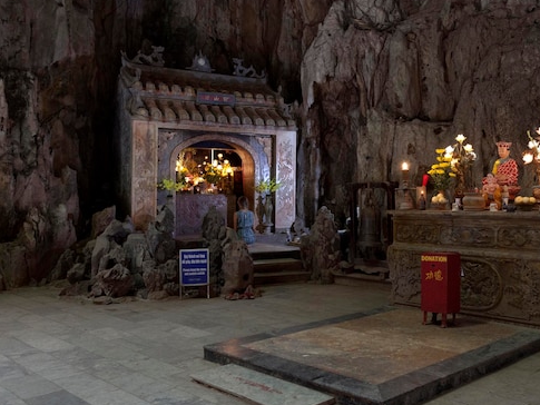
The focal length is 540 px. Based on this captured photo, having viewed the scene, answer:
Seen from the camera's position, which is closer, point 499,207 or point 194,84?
point 499,207

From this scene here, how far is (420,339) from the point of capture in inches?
235

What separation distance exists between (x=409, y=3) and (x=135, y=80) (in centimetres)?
832

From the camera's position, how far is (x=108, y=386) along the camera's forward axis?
4.93 meters

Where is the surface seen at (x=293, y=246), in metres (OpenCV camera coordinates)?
(0.61, 1.14, 13.92)

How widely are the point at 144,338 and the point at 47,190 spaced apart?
26.1 feet

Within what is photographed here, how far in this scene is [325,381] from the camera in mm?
4625

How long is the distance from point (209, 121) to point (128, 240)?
668cm

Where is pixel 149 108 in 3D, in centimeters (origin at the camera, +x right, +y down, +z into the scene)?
(-346, -271, 1570)

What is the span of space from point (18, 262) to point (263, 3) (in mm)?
14479

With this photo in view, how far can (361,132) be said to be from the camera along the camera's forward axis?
50.7 feet

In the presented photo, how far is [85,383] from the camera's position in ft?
16.5

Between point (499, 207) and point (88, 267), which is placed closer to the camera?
point (499, 207)

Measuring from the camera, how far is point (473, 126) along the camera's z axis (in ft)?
42.3

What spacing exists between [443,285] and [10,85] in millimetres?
11095

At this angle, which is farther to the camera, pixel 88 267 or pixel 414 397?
pixel 88 267

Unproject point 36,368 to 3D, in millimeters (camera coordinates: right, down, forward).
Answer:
(-2346, 1674, 5496)

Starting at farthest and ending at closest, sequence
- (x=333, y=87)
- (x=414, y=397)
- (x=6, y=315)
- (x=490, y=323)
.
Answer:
(x=333, y=87) > (x=6, y=315) > (x=490, y=323) > (x=414, y=397)

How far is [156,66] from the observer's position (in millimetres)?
17865

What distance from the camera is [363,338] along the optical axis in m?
6.05

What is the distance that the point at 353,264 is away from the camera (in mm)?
11890

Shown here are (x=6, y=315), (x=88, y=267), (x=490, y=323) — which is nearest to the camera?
(x=490, y=323)

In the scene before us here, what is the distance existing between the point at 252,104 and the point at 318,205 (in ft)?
13.8
